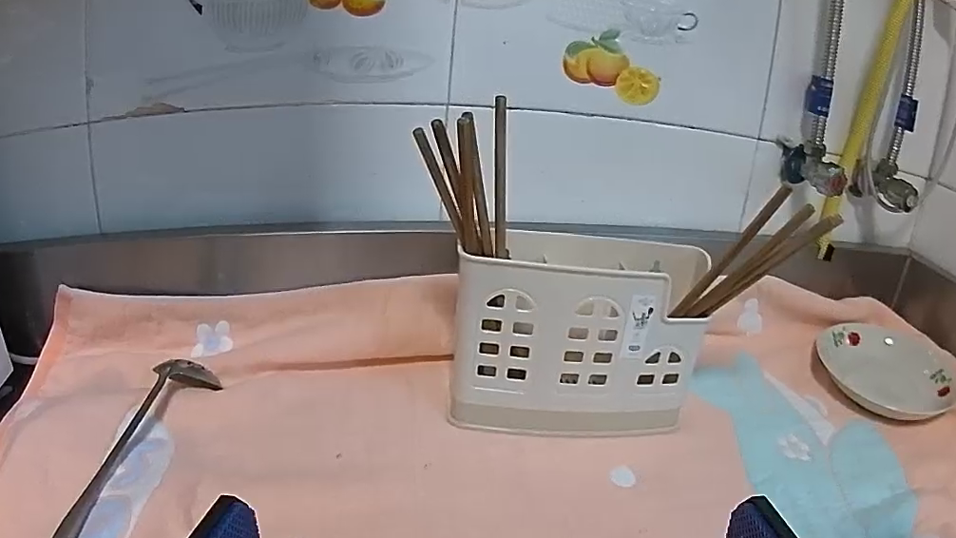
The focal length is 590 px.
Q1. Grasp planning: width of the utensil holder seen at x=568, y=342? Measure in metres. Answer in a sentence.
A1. The breadth of the utensil holder seen at x=568, y=342 is about 0.188 meters.

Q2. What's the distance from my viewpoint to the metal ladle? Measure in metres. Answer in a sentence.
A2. The distance from the camera to the metal ladle is 0.426 meters.

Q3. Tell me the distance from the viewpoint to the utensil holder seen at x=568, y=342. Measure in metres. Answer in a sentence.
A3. Looking through the camera, the utensil holder seen at x=568, y=342 is about 0.420 meters away.

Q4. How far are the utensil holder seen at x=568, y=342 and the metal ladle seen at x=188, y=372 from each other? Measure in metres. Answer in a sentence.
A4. The straight-line distance between the utensil holder seen at x=568, y=342 and the metal ladle seen at x=188, y=372 is 0.300 meters.

